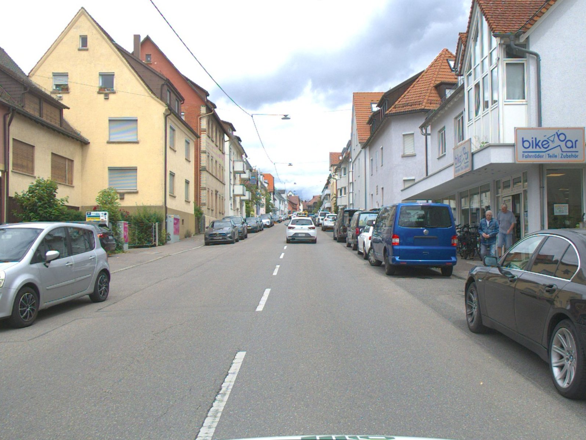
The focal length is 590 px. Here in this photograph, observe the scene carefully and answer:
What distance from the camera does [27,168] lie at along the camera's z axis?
96.6 feet

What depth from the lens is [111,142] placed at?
36.7 m

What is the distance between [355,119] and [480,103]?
47.6 m

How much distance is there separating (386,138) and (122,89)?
1882 centimetres

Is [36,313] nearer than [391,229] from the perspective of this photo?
Yes

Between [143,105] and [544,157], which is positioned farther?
[143,105]

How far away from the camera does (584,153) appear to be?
637 inches

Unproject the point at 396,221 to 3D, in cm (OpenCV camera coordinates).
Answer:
(278, 4, 1580)

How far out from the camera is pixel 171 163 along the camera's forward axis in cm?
3853

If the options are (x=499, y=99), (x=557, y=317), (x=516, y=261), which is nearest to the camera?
(x=557, y=317)

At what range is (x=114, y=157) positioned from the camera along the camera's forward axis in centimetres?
3649

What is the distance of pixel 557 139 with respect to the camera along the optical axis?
53.1 ft

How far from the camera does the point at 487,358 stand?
21.5 ft

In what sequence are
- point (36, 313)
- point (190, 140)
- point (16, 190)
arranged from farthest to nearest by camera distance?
point (190, 140), point (16, 190), point (36, 313)

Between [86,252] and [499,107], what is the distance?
12313 mm

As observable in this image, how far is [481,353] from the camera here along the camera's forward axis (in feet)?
21.7

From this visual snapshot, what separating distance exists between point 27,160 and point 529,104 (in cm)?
2338

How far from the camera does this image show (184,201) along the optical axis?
42825 millimetres

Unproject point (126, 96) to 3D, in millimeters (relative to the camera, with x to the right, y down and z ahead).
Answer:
(-10206, -7237, 36709)

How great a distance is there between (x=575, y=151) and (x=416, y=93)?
25959 millimetres

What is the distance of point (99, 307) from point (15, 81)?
21775mm

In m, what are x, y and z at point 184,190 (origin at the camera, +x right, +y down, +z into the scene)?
(-7.77, -1.99, 42.85)

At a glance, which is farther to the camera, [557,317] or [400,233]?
[400,233]
